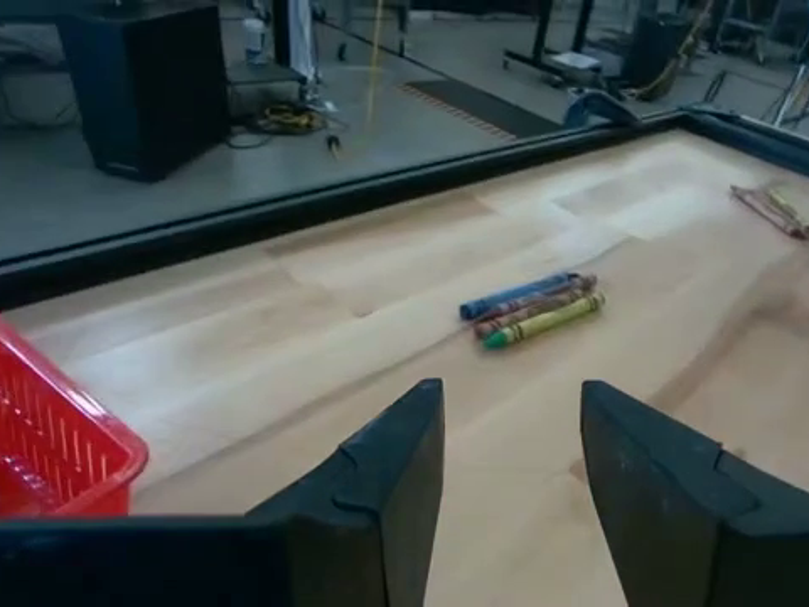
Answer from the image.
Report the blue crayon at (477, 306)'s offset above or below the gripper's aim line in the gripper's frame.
0.047 m down
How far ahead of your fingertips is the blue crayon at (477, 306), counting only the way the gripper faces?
0.192 m
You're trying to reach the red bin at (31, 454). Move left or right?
left
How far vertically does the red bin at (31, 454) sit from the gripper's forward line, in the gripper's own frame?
0.053 m down
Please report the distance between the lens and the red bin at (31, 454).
0.183 m
